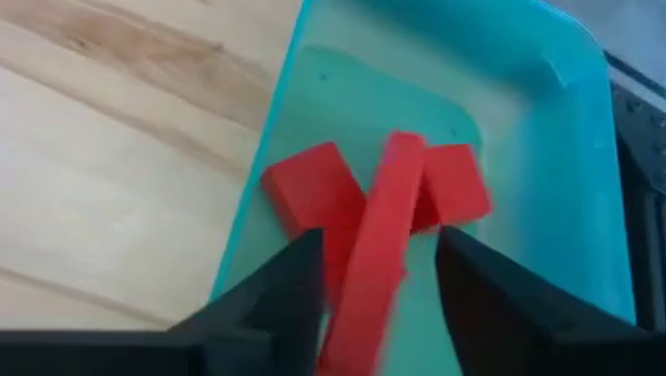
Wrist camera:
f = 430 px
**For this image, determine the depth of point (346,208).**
About 16.7 cm.

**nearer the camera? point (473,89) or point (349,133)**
That would be point (349,133).

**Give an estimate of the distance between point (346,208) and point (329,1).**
11.9 cm

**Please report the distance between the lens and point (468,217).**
18.2 cm or so.

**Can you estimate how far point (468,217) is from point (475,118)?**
Somewhere around 7.7 cm.

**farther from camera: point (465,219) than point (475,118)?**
No.

